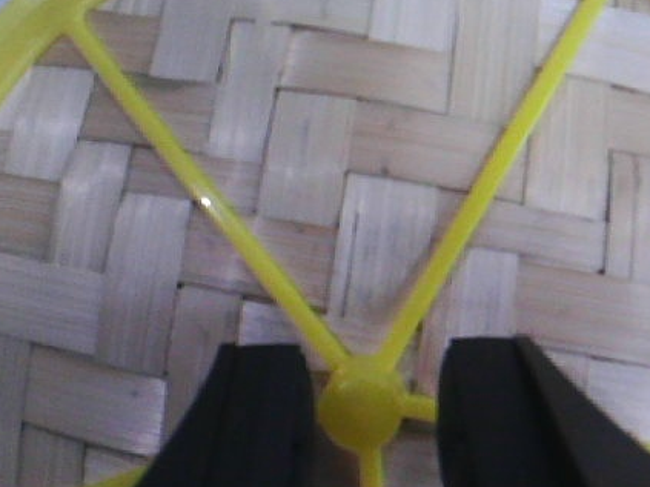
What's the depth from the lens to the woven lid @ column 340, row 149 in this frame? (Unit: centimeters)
14.6 centimeters

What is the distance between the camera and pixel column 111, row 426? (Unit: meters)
0.153 meters

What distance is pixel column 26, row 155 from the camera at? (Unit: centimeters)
16.1 centimeters

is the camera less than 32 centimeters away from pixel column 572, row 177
yep

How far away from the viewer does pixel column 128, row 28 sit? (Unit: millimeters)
158 millimeters

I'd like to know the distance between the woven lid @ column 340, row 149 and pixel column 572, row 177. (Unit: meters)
0.045 meters

